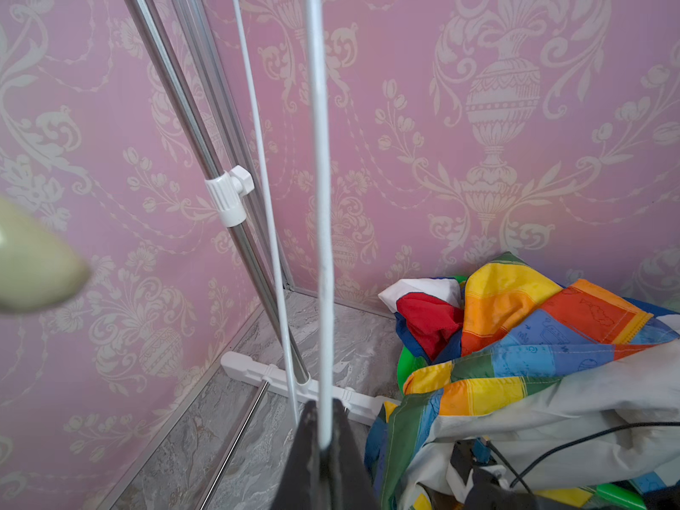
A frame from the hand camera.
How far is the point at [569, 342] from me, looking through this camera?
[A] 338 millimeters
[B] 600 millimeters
A
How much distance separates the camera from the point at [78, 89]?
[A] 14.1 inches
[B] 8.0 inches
A
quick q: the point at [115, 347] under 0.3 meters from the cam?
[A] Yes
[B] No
B
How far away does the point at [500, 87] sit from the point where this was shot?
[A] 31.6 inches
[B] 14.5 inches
B
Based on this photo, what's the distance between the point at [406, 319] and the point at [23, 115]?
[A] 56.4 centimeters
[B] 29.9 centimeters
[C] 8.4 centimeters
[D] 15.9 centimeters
A
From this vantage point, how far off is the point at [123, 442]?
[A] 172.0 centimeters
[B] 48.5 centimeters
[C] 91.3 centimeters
B
